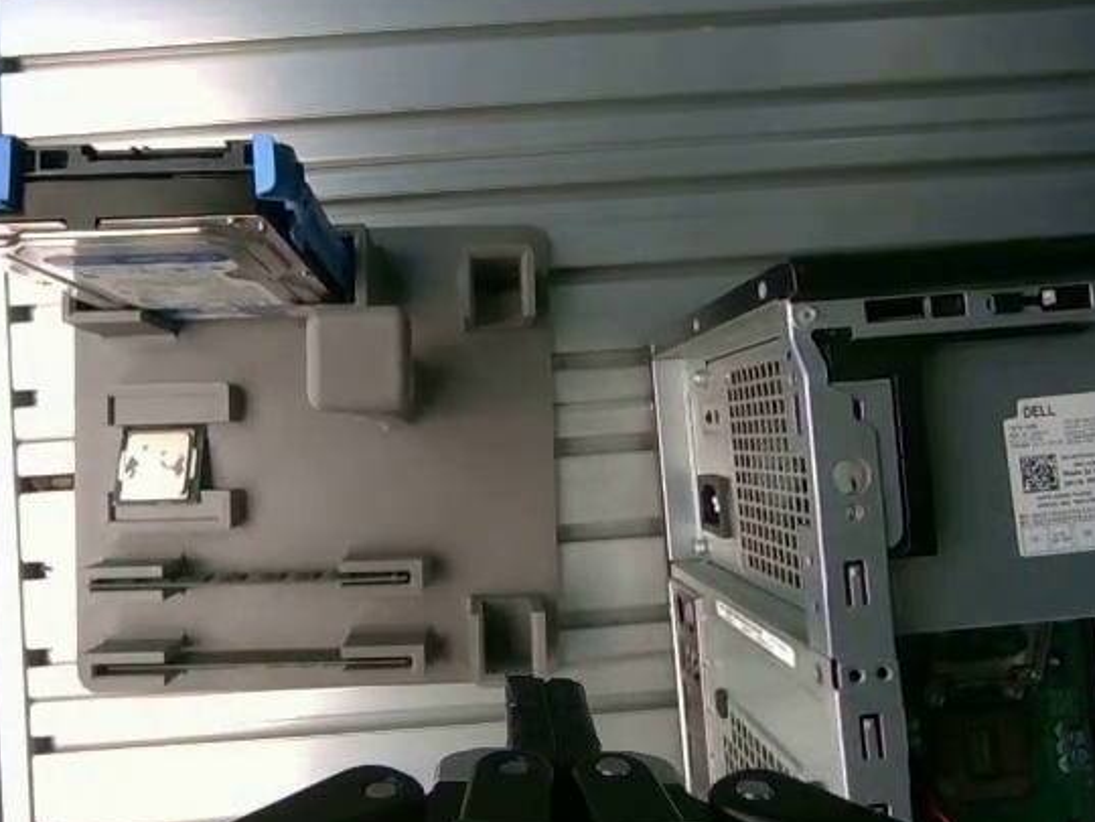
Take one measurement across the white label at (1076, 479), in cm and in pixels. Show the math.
Actual size ≈ 4.2 cm
Edges: (1069, 396), (1083, 550)
Size in pixels = √((1083 − 1069)² + (550 − 396)²) = 155 px
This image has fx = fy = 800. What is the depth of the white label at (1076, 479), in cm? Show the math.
Depth = focal length × actual size / size in pixels = 800 × 4.2 / 155 = 21.7 cm
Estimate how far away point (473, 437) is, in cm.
36.8
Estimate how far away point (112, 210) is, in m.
0.22
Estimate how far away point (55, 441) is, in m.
0.37
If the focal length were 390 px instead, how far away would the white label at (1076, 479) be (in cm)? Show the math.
Depth = focal length × actual size / size in pixels = 390 × 4.2 / 155 = 10.6 cm
